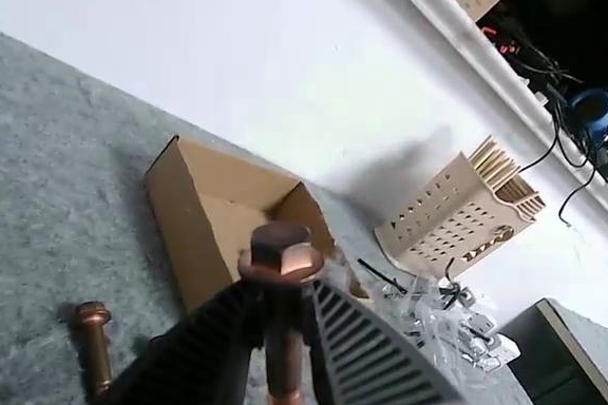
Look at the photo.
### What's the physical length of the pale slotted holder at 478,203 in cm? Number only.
20.0

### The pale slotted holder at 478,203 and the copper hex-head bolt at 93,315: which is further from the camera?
pale slotted holder

